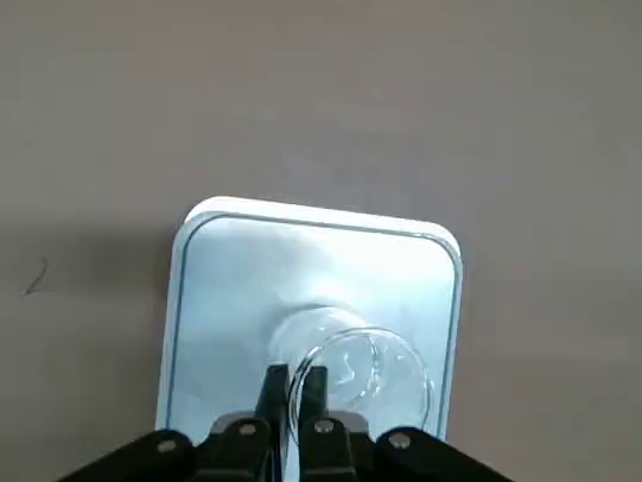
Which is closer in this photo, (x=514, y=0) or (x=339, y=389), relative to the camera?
(x=339, y=389)

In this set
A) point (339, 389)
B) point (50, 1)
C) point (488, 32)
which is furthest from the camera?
point (488, 32)

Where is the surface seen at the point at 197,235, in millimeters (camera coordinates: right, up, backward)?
(-59, 3, -219)

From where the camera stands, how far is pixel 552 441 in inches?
10.80

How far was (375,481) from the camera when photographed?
10.2 centimetres

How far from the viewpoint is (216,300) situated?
220 mm

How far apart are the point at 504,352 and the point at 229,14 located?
0.803ft

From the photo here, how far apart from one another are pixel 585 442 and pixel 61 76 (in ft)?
1.19

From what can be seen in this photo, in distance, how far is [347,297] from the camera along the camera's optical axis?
22.7 centimetres

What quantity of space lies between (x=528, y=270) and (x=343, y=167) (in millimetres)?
124

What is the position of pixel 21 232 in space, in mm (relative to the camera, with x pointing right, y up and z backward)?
(-155, 5, -237)

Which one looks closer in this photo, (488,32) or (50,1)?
(50,1)

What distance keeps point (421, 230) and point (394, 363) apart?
68 mm

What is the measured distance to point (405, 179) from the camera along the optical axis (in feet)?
0.84

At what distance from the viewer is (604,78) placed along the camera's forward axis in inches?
10.50

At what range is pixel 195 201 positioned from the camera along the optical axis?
24.6 centimetres

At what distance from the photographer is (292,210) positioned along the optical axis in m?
0.23

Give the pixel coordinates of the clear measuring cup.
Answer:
[358,370]
